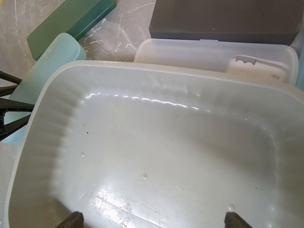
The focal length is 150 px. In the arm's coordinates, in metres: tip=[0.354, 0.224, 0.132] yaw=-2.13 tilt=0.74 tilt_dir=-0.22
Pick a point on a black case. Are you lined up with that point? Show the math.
Black case: pixel (224, 19)
Spot straight below the gripper: (176, 193)
Error right in the picture ≈ 0.077 m
Error up in the picture ≈ 0.224 m
Picture right, in the arm's axes = (cos(yaw), sin(yaw)) = (cos(-2.13), sin(-2.13)) = (-0.531, -0.848)
Picture up, in the arm's axes = (-sin(yaw), cos(yaw)) = (0.848, -0.531)
Move = error right · picture right + error up · picture up = 0.077 · (-0.531, -0.848) + 0.224 · (0.848, -0.531) = (0.149, -0.184) m
Goal = tip + move = (0.354, 0.224) + (0.149, -0.184) = (0.503, 0.040) m
Distance to move = √(0.149² + (-0.184)²) = 0.237 m
Lined up (within 0.02 m)? 0.237 ≥ 0.02, so no
